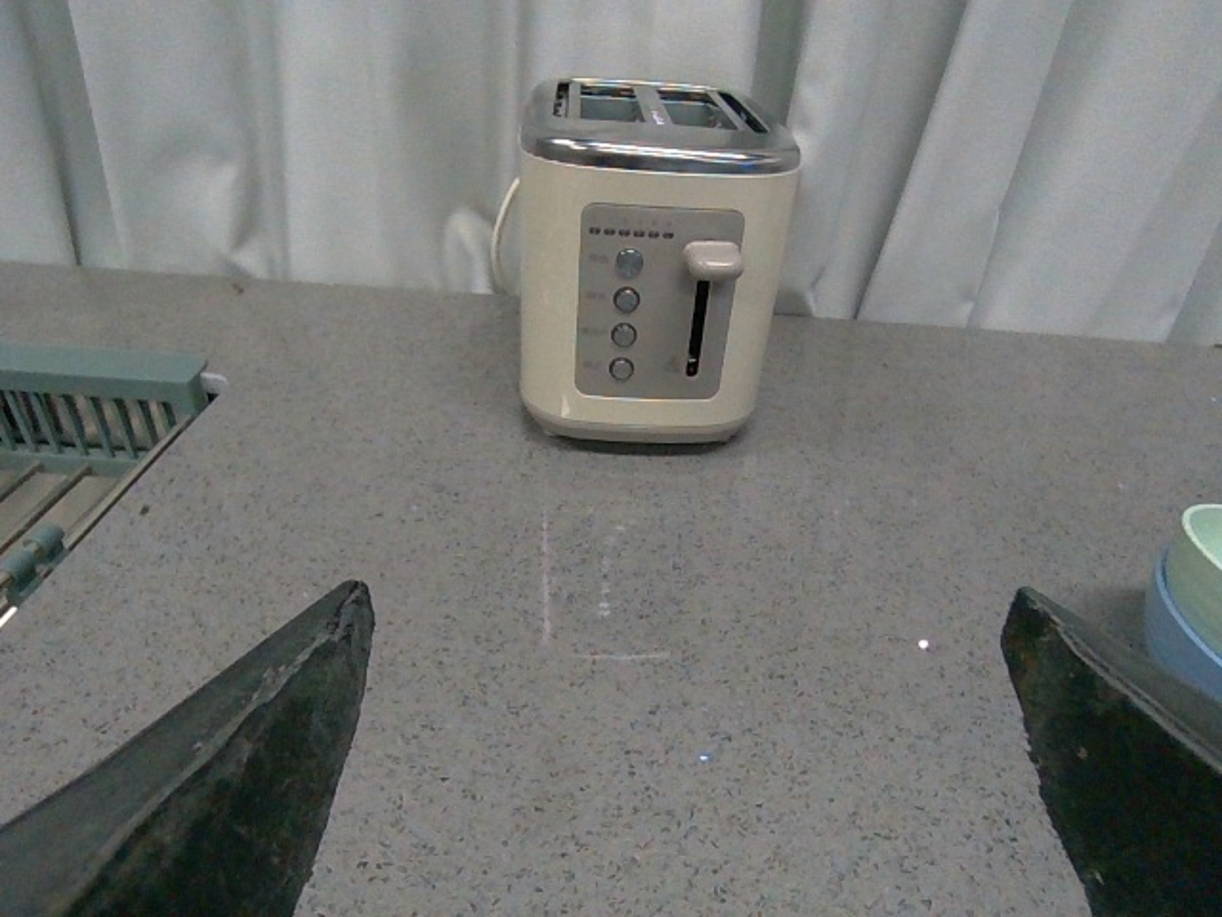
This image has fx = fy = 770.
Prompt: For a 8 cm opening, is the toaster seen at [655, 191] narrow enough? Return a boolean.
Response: False

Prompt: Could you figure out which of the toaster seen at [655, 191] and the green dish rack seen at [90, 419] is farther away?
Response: The green dish rack.

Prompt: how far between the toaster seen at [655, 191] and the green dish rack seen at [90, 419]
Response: 46.3 cm.

